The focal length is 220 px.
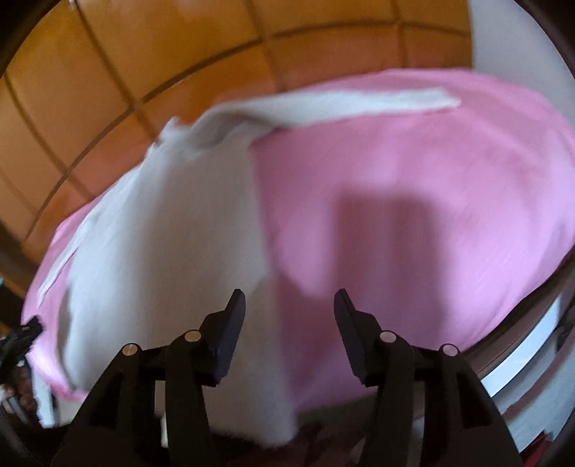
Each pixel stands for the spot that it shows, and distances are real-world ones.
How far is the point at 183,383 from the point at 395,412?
0.207 ft

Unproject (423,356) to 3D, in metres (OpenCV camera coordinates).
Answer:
(0.056, 0.048, 0.067)

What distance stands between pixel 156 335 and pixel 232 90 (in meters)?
0.584

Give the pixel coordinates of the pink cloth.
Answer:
(413,216)

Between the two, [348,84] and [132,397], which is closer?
[132,397]

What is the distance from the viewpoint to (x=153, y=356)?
6.8 cm

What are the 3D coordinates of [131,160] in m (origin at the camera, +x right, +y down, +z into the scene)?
(-0.497, -0.253, 0.556)

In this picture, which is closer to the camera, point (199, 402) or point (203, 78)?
point (199, 402)

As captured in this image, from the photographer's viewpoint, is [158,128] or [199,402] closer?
[199,402]

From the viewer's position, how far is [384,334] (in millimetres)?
75

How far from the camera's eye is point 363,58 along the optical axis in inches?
17.63

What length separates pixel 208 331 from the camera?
0.081m

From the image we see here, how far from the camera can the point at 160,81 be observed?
16.04 inches

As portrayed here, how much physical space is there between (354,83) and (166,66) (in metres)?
0.473

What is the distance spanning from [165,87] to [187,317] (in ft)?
1.933

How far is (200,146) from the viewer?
0.286 metres

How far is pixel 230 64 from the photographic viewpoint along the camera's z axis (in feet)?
1.402

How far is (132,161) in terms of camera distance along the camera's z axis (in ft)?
1.838
